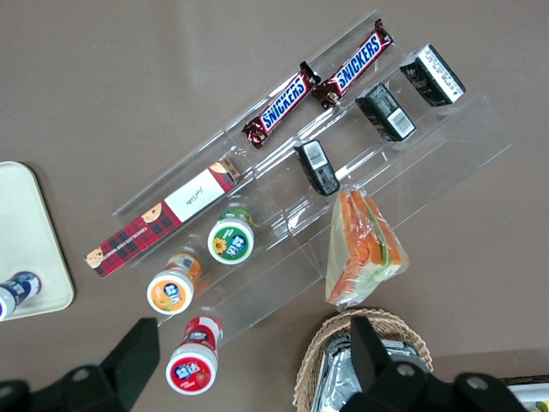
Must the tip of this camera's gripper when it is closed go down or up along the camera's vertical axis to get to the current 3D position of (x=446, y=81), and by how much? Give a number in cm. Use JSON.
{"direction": "up", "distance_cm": 20.3}

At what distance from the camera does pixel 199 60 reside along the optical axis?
512 mm

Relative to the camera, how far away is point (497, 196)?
568 millimetres

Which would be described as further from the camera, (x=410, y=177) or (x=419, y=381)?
(x=410, y=177)

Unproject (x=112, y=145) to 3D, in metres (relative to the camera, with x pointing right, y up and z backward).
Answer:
(-0.269, 0.099, -0.534)

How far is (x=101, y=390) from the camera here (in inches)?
3.43

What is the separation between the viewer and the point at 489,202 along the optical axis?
0.570 metres

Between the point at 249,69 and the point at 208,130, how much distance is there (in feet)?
0.375

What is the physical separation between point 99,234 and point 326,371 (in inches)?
17.80

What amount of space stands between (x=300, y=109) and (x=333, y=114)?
0.175 feet

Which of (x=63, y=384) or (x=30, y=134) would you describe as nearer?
(x=63, y=384)

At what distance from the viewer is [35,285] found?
56.6 cm

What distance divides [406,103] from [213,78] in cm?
30.9

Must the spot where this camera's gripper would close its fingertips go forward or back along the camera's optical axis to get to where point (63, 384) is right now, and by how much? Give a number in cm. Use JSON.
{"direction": "back", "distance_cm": 6.3}

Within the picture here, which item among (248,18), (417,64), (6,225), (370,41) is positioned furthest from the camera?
(6,225)

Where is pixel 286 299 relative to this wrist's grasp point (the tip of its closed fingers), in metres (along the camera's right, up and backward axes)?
(0.021, -0.072, -0.290)

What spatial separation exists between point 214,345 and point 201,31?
45.2cm

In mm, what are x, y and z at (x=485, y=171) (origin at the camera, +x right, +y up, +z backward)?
(354, 60, -559)

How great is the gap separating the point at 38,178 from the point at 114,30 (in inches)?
10.66

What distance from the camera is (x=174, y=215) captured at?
0.449 meters

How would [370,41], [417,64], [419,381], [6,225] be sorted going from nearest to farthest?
[419,381] < [417,64] < [370,41] < [6,225]

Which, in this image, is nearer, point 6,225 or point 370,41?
point 370,41

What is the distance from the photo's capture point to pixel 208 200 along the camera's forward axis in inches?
17.57

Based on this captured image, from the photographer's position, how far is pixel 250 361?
0.619 meters

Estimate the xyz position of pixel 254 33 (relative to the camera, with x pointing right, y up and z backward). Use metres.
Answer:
(-0.037, 0.267, -0.506)

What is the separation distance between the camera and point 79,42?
0.502 metres

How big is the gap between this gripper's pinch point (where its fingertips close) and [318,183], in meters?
0.281
